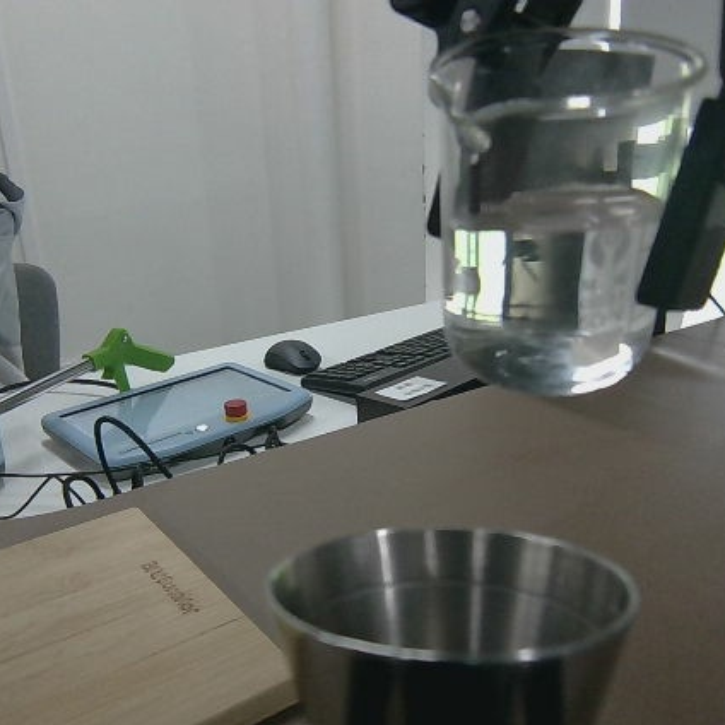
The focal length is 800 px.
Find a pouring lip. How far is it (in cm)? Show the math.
Position in the image: (563, 106)
Edge pixels: (429, 75), (706, 67)
Span in pixels = √((706 - 429)² + (75 - 67)²) = 277 px
Physical span ≈ 4.9 cm
Depth = focal length · physical span / span in pixels = 800 · 4.9 / 277 = 14.2 cm
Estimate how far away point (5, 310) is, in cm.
130.2
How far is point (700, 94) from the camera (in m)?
0.142
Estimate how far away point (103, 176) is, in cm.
246.1
